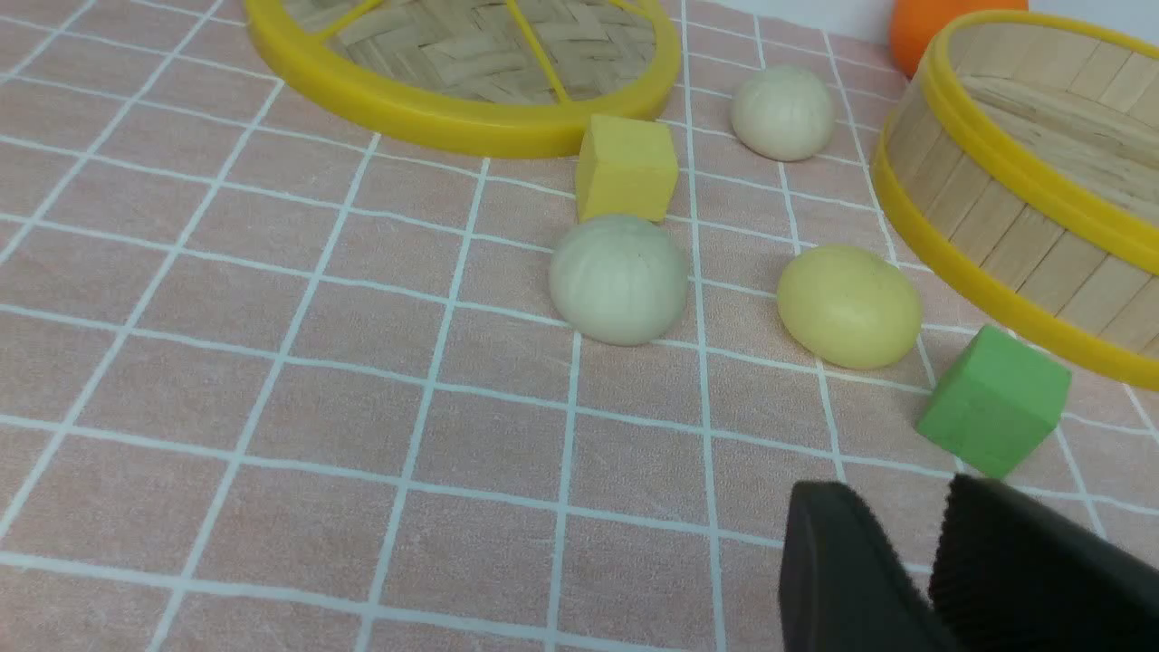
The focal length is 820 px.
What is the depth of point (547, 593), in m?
0.237
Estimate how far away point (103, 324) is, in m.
0.264
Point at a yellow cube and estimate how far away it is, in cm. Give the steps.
Position in the image: (626, 168)
Edge pixels: (576, 168), (677, 168)
Apparent size = 677 − 576 = 101 px
True size ≈ 4.5 cm
Distance from the camera = focal length × true size / apparent size = 820 × 4.5 / 101 = 36.5 cm
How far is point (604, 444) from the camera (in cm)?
27.8
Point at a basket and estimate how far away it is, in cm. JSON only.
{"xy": [1016, 161], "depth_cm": 34.3}
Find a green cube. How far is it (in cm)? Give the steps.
Position in the image: (991, 415)
Edge pixels: (962, 459), (1032, 348)
Apparent size = √((1032 − 962)² + (459 − 348)²) = 131 px
True size ≈ 4.8 cm
Distance from the camera = focal length × true size / apparent size = 820 × 4.8 / 131 = 30.0 cm
